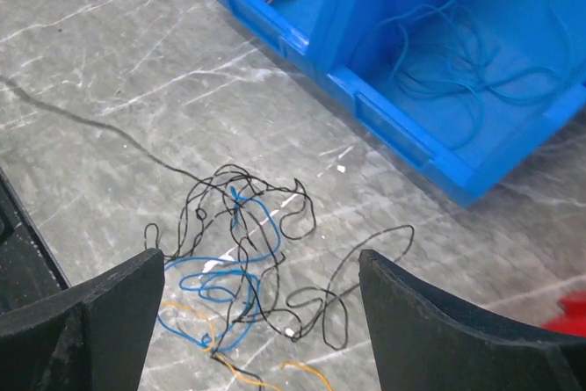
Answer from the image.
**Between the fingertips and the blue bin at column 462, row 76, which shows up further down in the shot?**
the fingertips

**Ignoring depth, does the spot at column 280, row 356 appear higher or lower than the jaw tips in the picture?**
lower

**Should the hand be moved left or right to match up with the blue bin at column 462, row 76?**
right

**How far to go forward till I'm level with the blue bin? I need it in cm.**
21.2 centimeters

